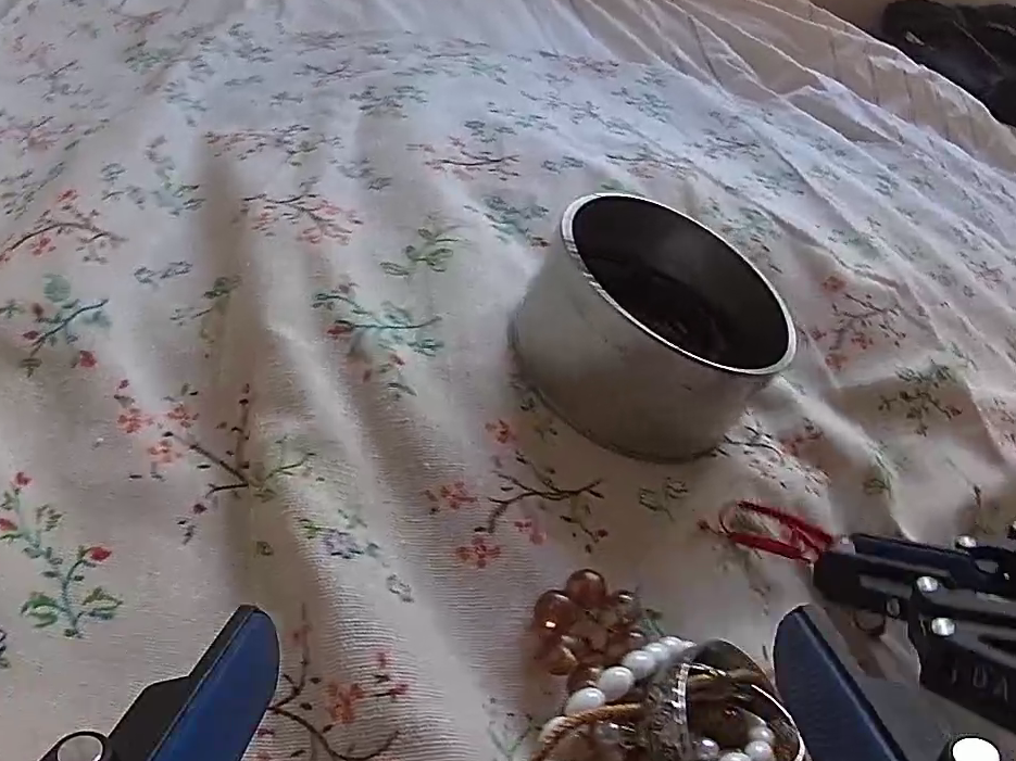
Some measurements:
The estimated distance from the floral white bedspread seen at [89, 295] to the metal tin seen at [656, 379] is 19.8cm.
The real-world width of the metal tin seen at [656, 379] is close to 8.6cm.
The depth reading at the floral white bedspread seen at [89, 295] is 19.7cm.
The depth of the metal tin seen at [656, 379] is 21.1cm.
